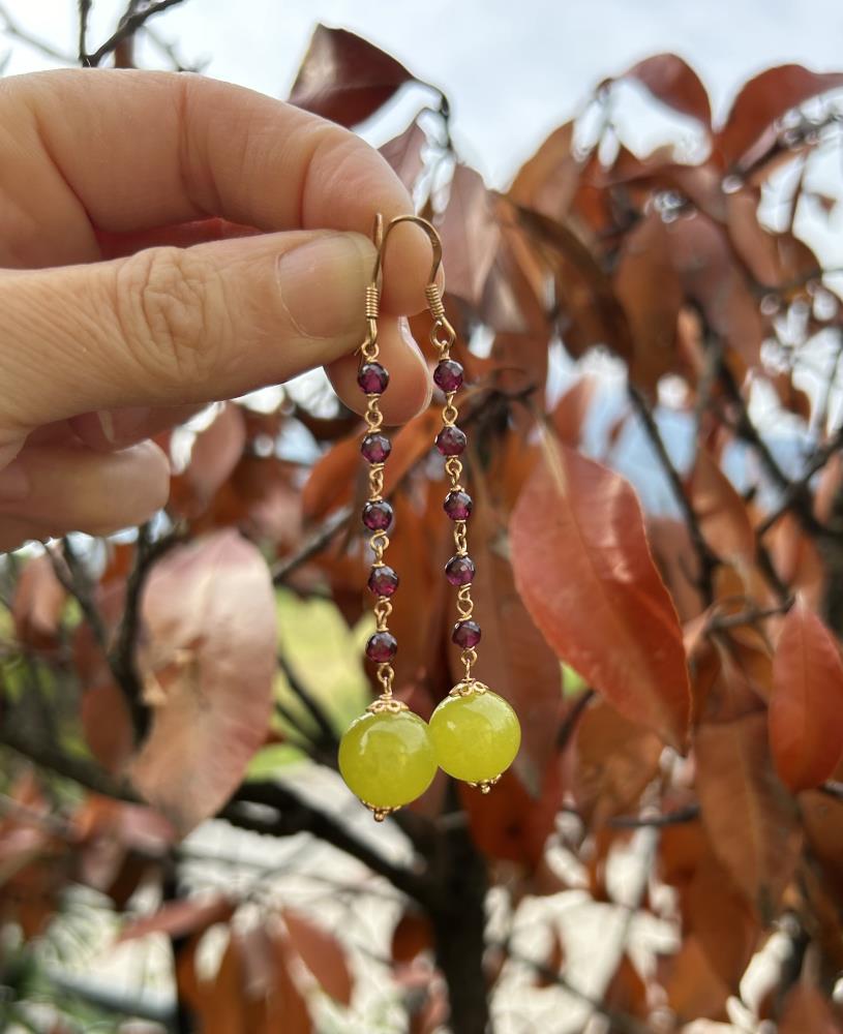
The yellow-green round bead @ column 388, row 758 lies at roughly 7.4 inches from the camera.
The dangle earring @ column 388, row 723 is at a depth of 7.5 inches.
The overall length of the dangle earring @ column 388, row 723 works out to 2.9 inches.
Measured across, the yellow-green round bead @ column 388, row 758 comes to 0.5 inches.
